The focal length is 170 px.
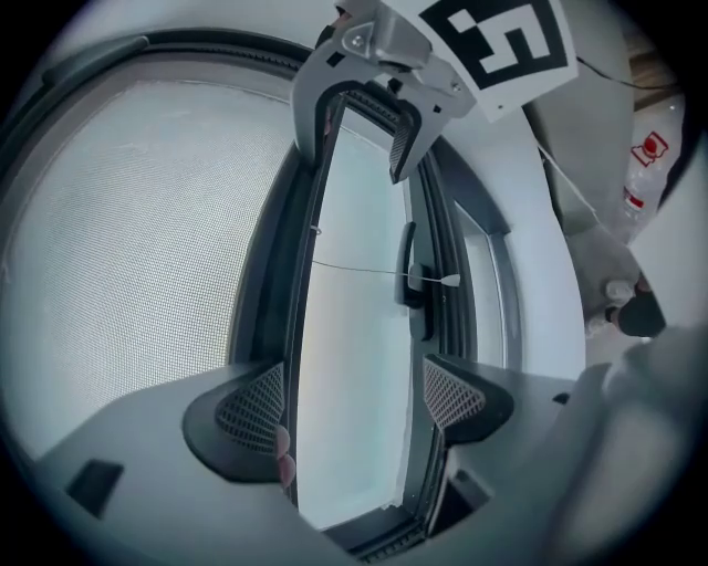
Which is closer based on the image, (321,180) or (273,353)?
(273,353)

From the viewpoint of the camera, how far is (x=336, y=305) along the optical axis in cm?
20.8

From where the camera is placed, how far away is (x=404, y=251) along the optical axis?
230 millimetres

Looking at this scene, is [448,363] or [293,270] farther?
[293,270]

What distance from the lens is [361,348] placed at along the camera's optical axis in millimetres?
211

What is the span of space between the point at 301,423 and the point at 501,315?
34.77 inches

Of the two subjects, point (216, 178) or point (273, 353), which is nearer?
point (273, 353)

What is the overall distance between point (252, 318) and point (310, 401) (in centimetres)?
14.4

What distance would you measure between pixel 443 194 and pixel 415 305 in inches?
8.91

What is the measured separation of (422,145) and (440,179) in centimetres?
23.5

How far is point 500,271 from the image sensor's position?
0.66 m

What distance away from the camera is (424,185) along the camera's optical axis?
0.986 feet

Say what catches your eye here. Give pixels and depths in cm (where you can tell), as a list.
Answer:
- dark window handle (412, 291)
- bar (304, 289): 9.9 cm

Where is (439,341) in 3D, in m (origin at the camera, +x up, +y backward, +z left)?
(-0.087, -0.216, -0.124)

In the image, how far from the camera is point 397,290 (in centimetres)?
22.3

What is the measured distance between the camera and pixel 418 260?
28.0cm

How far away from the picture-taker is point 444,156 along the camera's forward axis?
15.33 inches

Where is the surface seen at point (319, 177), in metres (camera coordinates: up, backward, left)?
(0.077, -0.112, 0.025)
